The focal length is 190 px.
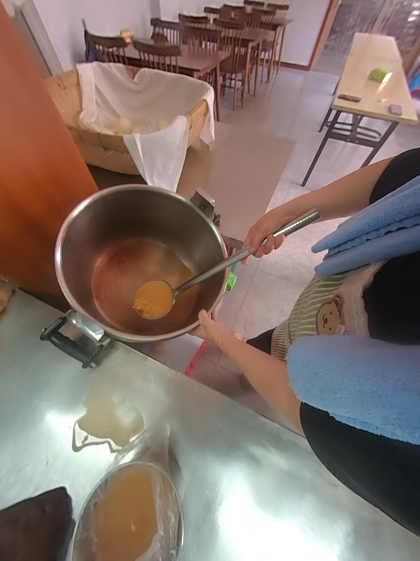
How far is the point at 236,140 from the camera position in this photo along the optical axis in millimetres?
1072

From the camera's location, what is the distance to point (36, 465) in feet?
1.092

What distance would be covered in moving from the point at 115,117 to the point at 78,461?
1.391 metres

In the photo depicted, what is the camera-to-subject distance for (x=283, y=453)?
0.357m

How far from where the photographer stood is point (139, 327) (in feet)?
2.230

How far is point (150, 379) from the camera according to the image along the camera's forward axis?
1.327 ft

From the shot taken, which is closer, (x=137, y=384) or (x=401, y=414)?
(x=401, y=414)

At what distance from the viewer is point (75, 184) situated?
517mm

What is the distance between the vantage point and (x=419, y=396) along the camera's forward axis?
0.361 ft

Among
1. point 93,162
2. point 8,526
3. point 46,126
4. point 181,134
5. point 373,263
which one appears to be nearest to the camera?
point 373,263

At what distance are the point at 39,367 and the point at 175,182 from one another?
67.0 cm

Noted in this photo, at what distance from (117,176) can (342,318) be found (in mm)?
898

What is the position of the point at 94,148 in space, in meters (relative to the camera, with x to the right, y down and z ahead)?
(-0.380, -0.435, 0.615)

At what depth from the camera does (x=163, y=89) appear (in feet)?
2.859

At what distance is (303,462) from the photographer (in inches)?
13.79

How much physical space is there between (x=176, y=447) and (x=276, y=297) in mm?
1171

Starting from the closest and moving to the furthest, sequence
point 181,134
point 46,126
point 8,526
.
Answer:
point 8,526 → point 46,126 → point 181,134

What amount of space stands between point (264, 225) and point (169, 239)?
0.500 metres

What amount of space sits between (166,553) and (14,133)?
0.757m

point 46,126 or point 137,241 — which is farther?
point 137,241

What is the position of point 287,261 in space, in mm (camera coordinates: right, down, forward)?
(650, -160, 1562)

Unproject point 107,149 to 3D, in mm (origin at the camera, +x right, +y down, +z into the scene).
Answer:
(-326, -419, 596)

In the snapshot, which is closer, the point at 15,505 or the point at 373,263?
the point at 373,263
